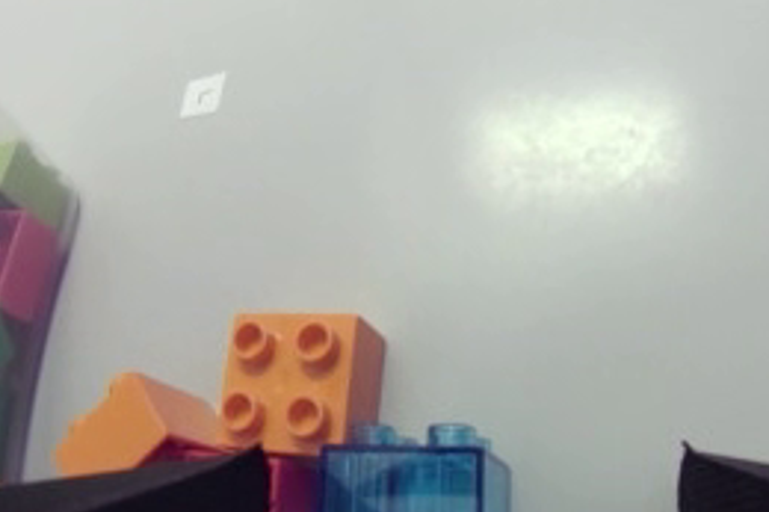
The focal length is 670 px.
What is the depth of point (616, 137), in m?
0.17
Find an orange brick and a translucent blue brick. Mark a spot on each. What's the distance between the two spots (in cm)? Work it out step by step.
Orange brick: pixel (306, 356), depth ≈ 13.8 cm
Translucent blue brick: pixel (418, 495), depth ≈ 11.7 cm
Offset in the image plane ≈ 3.4 cm
Depth offset = 13.8 - 11.7 = 2.1 cm
Total distance = √(offset in the image plane² + depth offset²) = √(3.4² + 2.1²) = 4.0 cm
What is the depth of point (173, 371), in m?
0.17
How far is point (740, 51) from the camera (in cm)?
16.9
